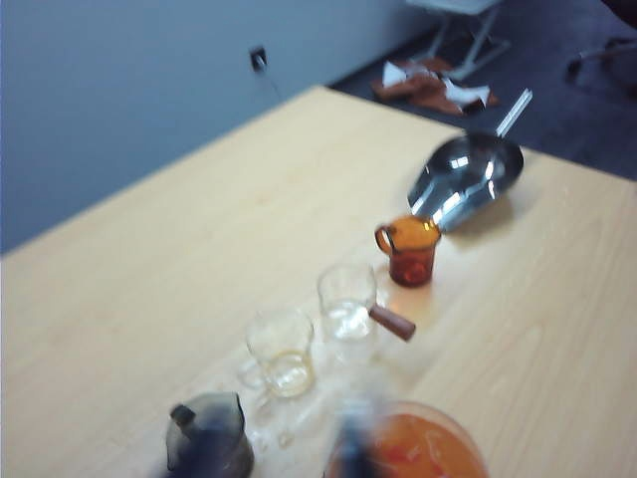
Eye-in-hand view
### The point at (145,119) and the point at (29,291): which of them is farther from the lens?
The point at (145,119)

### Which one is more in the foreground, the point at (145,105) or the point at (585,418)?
The point at (585,418)

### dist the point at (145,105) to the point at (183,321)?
157.8 centimeters

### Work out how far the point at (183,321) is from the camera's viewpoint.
49.9 centimeters

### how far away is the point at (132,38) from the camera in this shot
169.4 centimeters

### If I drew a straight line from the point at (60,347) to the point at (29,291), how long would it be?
11.4 centimeters

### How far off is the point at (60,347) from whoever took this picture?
48.4 centimeters

